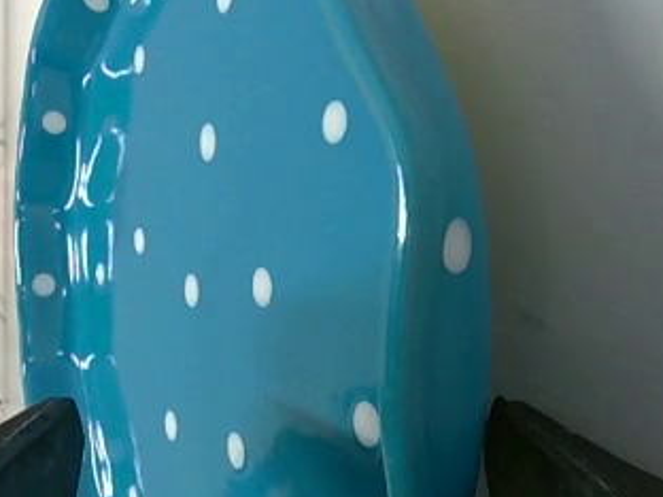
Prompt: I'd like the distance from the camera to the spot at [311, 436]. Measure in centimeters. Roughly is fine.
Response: around 15 cm

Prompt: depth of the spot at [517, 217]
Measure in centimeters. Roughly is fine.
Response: around 15 cm

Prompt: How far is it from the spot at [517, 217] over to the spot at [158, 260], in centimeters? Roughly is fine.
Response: around 9 cm

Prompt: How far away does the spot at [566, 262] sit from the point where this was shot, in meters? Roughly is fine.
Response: around 0.14 m

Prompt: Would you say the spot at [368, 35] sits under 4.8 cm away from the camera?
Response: no

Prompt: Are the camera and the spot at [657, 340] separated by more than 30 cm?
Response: no

